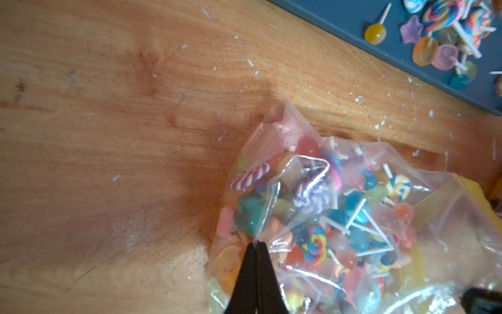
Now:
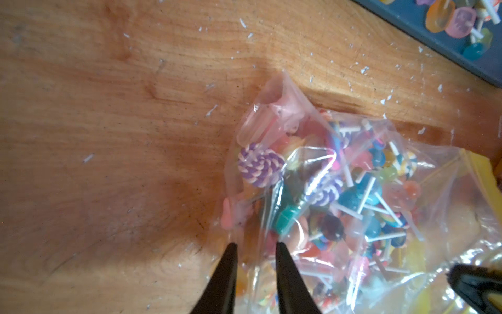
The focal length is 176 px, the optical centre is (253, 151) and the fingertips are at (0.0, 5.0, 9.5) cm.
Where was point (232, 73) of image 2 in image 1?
[240, 104]
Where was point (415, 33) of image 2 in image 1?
[403, 67]
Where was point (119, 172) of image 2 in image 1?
[141, 190]
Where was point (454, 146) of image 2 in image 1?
[448, 171]
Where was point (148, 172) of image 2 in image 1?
[165, 190]
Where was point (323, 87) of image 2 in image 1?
[321, 114]
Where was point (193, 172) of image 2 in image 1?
[204, 191]
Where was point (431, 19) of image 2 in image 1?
[418, 55]
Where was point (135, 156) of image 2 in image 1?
[155, 176]
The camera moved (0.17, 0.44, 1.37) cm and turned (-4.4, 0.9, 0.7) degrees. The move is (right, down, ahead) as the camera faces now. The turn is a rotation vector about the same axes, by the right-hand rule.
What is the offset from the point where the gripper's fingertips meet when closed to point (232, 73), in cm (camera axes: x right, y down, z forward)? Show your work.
In image 1: (240, 104)
Lens distortion: small
With the camera's turn undone = (240, 104) rotated by (4.4, -0.9, -0.7) degrees = (236, 89)
Shift in y = 89 − 73 = 16 px
Pixels from centre = 89 − 151 = -62 px
Depth = (focal length × move down − pixels from centre × move ahead) / shift = (176 × 0.44 − (-62) × 1.37) / 16 = (77.44 − (-84.94)) / 16 = 162.38 / 16 = 10.1 cm
Right of the camera ≈ -1.3 cm
Down from the camera ≈ -4.2 cm
Offset = (right, down, depth) − fingertips = (-1.3, -4.2, 10.1) − (0.0, 5.0, 9.5) = (-1.3, -9.2, 0.6) cm
Is that point where the fingertips would close? no
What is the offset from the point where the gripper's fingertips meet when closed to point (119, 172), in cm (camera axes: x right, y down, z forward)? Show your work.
In image 1: (141, 190)
Lens distortion: small
With the camera's turn undone = (141, 190) rotated by (4.4, -0.9, -0.7) degrees = (139, 178)
Shift in x = 139 − 119 = 20 px
Pixels from centre = 139 − 253 = -114 px
Depth = (focal length × move right − pixels from centre × move ahead) / shift = (176 × 0.17 − (-114) × 1.37) / 20 = (29.92 − (-156.18)) / 20 = 186.1 / 20 = 9.3 cm
Right of the camera = (x − centre x) × depth / focal length = (119 − 253) × 9.3 / 176 = -7.1 cm
Down from the camera = (y − centre y) × depth / focal length = (172 − 151) × 9.3 / 176 = 1.1 cm
Offset = (right, down, depth) − fingertips = (-7.1, 1.1, 9.3) − (0.0, 5.0, 9.5) = (-7.1, -3.9, -0.2) cm
Is that point where the fingertips would close? no
